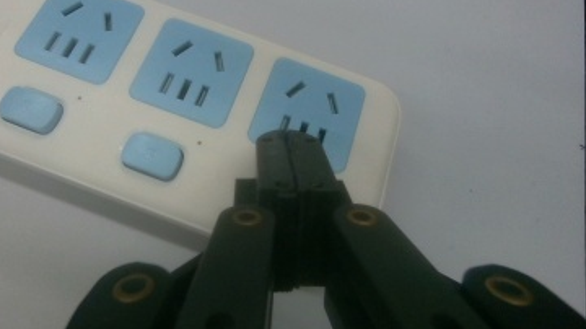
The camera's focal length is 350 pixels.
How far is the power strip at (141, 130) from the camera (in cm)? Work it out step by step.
True size ≈ 6.9 cm
Opposite edges: (116, 199), (185, 13)
Size in pixels = √((185 − 116)² + (199 − 13)²) = 198 px
Distance = focal length × true size / size in pixels = 350 × 6.9 / 198 = 12.2 cm
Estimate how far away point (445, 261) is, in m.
0.137
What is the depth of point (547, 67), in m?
0.170
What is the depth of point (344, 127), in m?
0.119
